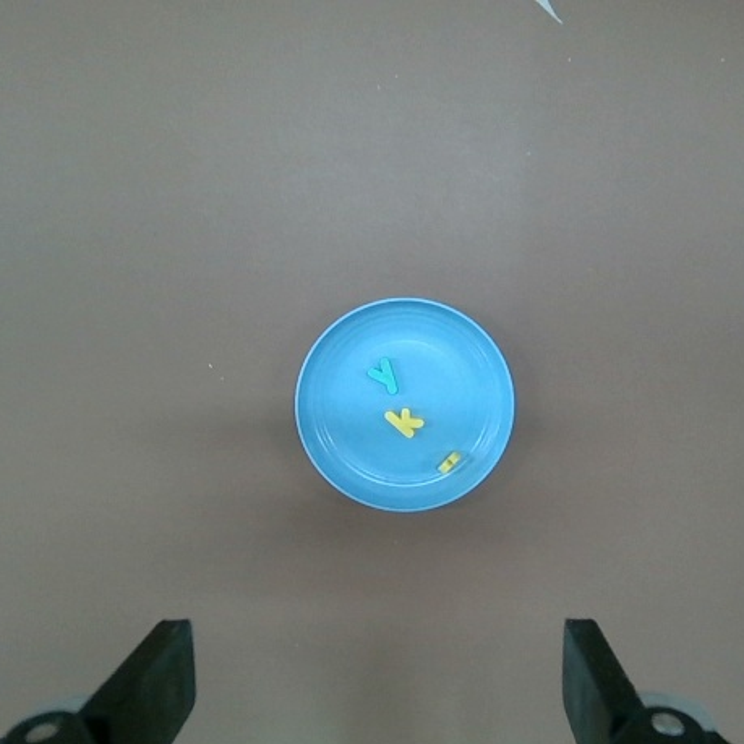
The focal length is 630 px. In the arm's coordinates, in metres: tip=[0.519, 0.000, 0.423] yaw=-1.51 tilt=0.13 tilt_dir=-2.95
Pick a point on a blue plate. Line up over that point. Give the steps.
Blue plate: pixel (352, 462)
Going straight down, the gripper lands at: (400, 363)
Error right in the image: about -0.048 m
Error up in the image: about -0.092 m
Image right, in the arm's axes = (cos(yaw), sin(yaw)) = (cos(-1.51), sin(-1.51)) = (0.061, -0.998)
Image up, in the arm's axes = (-sin(yaw), cos(yaw)) = (0.998, 0.061)
Move = error right * image right + error up * image up = -0.048 * (0.061, -0.998) + (-0.092) * (0.998, 0.061) = (-0.095, 0.042) m
Goal = tip + move = (0.519, 0.000) + (-0.095, 0.042) = (0.424, 0.042) m
Length of the move = sqrt((-0.095)^2 + 0.042^2) = 0.104 m
Already lined up (within 0.02 m)? 0.104 >= 0.02, so no
